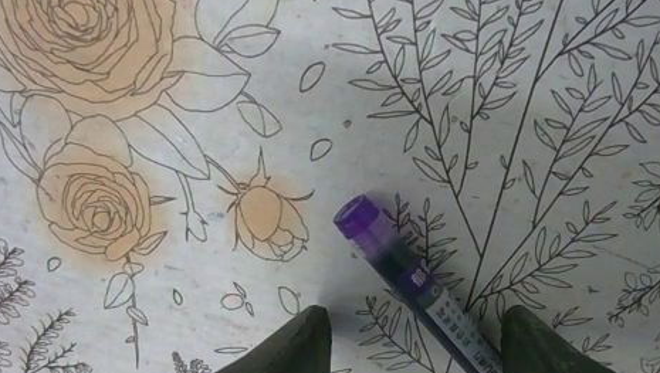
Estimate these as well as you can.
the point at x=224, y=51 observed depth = 13.2 centimetres
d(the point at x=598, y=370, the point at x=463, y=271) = 5.2 centimetres
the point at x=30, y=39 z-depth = 13.7 centimetres
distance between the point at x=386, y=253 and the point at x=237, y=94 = 4.6 centimetres
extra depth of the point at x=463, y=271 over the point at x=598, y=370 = 5.0 centimetres
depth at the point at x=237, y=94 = 13.5 centimetres
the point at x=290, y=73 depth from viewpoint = 13.1 centimetres
